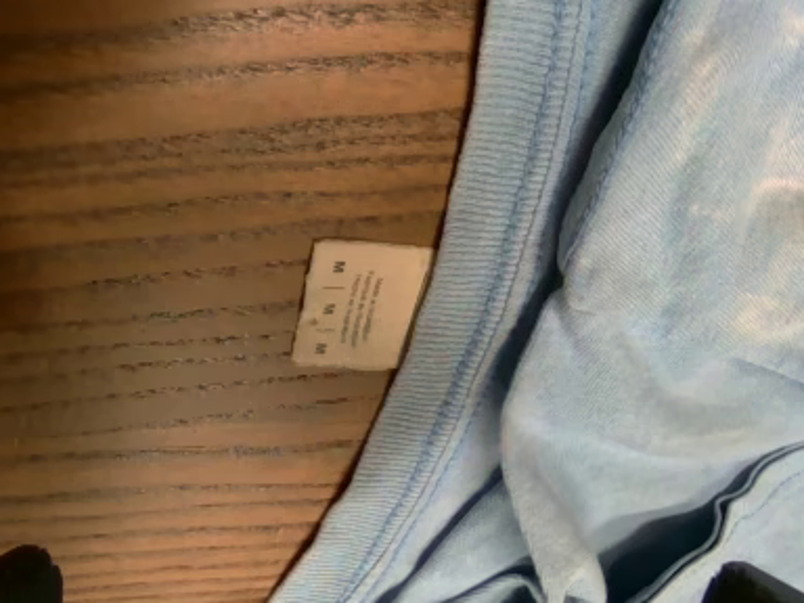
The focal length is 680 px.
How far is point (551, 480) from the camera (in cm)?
15.6
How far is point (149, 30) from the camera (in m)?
0.099
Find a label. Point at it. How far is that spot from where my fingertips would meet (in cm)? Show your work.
Where the fingertips would meet: at (378, 585), depth ≈ 9.5 cm
Label: at (367, 277), depth ≈ 13.0 cm
Ahead = object depth - fingertip depth = 13.0 - 9.5 = 3.5 cm
Right of the fingertips ≈ -0.2 cm
Down from the fingertips ≈ -4.7 cm
Distance = sqrt(ahead^2 + right^2 + down^2) = sqrt(3.5^2 + (-0.2)^2 + (-4.7)^2) = 5.9 cm
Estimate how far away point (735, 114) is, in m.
0.124
